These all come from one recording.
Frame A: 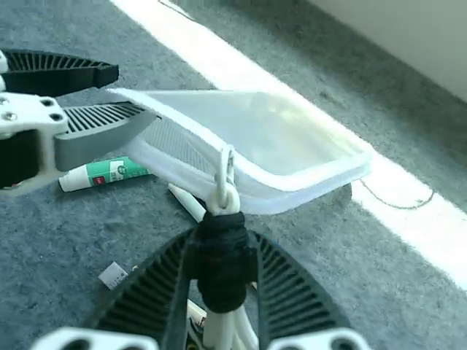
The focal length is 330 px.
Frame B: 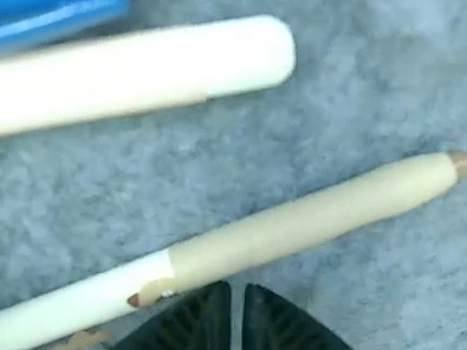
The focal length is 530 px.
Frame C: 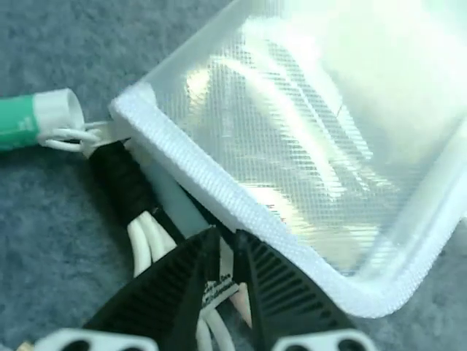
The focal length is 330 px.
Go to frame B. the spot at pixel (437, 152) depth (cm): 11
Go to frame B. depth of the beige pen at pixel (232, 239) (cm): 11
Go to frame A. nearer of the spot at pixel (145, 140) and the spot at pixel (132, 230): spot at pixel (145, 140)
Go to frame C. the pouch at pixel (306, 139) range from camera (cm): 15
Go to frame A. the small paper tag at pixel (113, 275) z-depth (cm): 24
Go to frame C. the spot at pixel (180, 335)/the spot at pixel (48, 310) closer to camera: spot at pixel (180, 335)
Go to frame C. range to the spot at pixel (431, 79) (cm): 18
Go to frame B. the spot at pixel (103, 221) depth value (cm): 11
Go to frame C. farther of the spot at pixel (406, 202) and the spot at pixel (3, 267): spot at pixel (406, 202)
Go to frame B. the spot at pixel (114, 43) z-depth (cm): 8
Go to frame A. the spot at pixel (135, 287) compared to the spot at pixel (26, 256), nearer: spot at pixel (135, 287)
